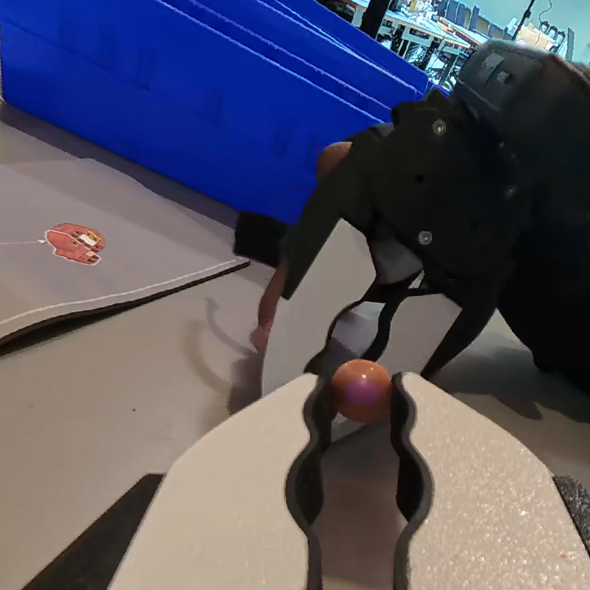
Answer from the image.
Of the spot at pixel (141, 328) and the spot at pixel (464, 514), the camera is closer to the spot at pixel (464, 514).
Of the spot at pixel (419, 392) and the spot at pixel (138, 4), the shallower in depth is the spot at pixel (419, 392).
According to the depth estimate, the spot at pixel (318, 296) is 0.242 meters from the camera.
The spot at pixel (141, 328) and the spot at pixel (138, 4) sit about 0.207 meters from each other.
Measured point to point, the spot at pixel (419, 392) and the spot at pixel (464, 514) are 0.037 meters apart.
